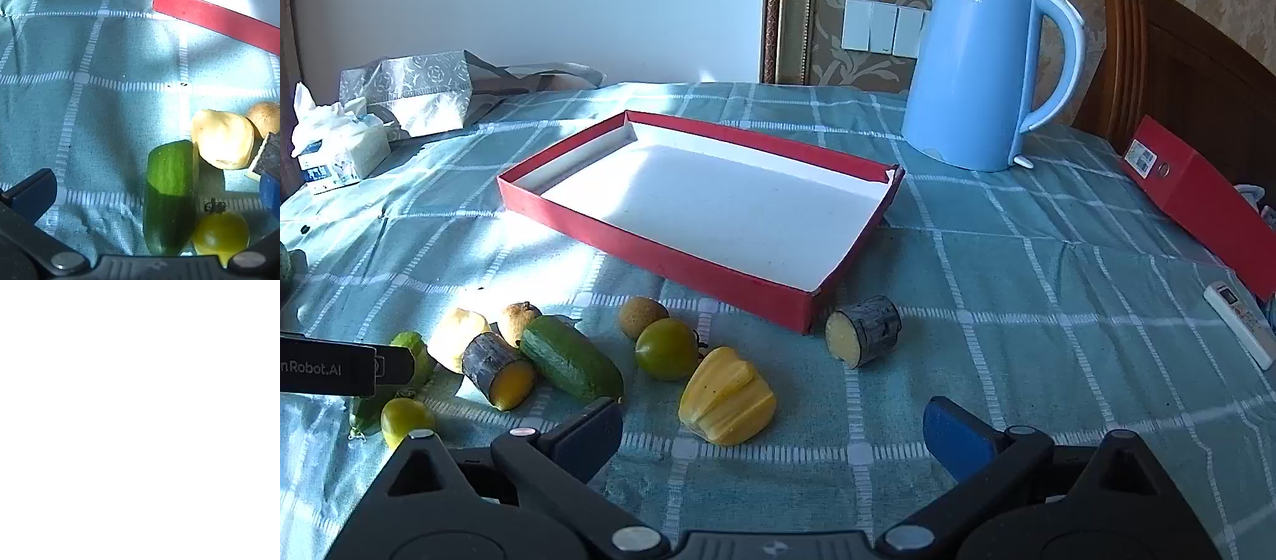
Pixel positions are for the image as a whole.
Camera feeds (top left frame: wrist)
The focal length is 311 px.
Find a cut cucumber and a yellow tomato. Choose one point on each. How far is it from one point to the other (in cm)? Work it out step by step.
Cut cucumber: pixel (171, 194), depth ≈ 16.7 cm
Yellow tomato: pixel (221, 233), depth ≈ 15.5 cm
Offset in the image plane ≈ 3.4 cm
Depth offset = 16.7 − 15.5 = 1.2 cm
Total distance = √(offset in the image plane² + depth offset²) = √(3.4² + 1.2²) = 3.6 cm
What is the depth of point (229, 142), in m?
0.199
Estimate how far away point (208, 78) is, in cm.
27.3
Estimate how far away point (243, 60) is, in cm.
29.0
